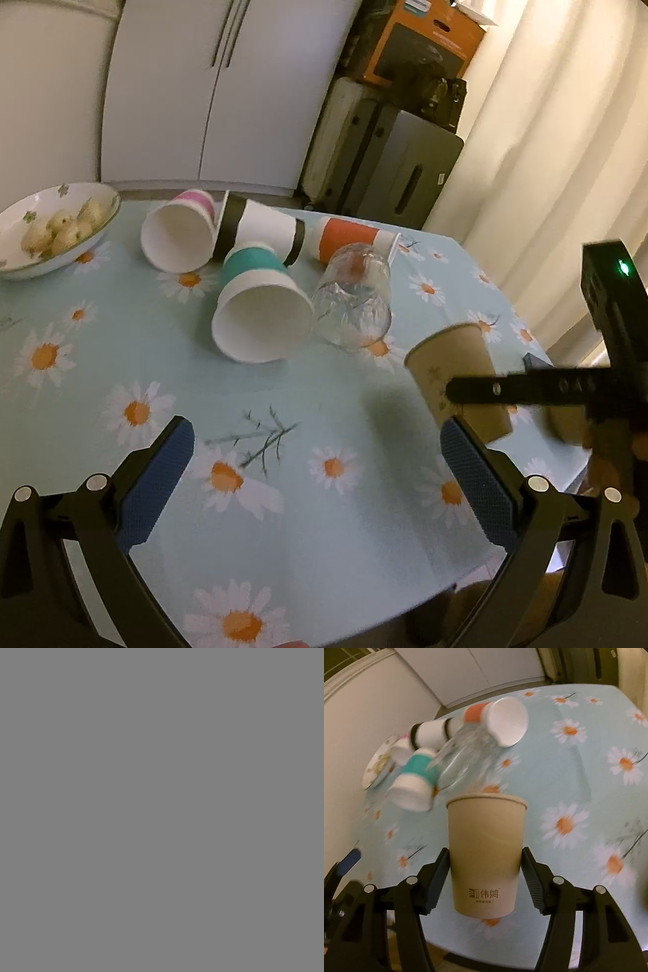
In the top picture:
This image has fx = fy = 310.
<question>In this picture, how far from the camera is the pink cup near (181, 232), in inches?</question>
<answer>10.2 inches</answer>
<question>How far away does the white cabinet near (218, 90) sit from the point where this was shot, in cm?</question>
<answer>97.5 centimeters</answer>
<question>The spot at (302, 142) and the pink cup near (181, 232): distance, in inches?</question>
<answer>51.1 inches</answer>
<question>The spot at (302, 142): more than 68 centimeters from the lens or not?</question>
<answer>Yes</answer>
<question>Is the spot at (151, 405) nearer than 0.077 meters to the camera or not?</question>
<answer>No</answer>
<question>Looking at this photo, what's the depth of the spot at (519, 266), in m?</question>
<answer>0.870 meters</answer>
